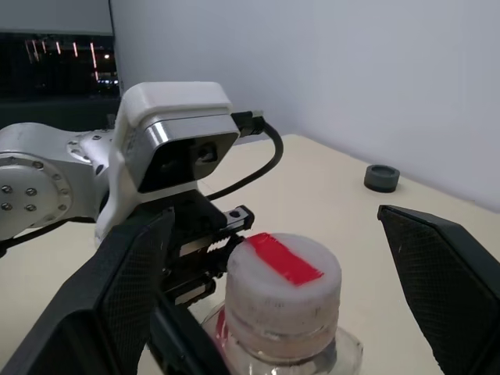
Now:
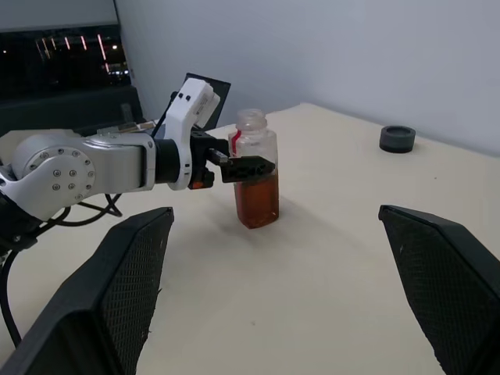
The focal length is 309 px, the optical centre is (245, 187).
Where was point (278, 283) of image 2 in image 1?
hidden
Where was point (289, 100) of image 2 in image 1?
[278, 128]
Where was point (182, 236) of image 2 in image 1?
hidden
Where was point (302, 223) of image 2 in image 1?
hidden
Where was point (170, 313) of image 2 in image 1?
hidden
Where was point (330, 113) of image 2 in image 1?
[318, 145]
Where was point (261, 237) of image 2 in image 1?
hidden
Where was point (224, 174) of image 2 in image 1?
moved
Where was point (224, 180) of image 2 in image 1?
moved
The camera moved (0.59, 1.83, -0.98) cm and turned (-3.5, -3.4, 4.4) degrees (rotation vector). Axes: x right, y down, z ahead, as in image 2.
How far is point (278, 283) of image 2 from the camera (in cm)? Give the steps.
In image 1: hidden, so can't triangulate
Depth by eye ≈ 33.2 cm
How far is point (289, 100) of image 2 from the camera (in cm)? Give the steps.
In image 1: (278, 128)
Lens distortion: small
With the camera's turn undone = (278, 128) rotated by (3.5, 3.4, -4.4) degrees = (292, 105)
Parallax in y = 105 - 100 = 5 px, too small to triangulate
Depth by eye ≈ 92.9 cm
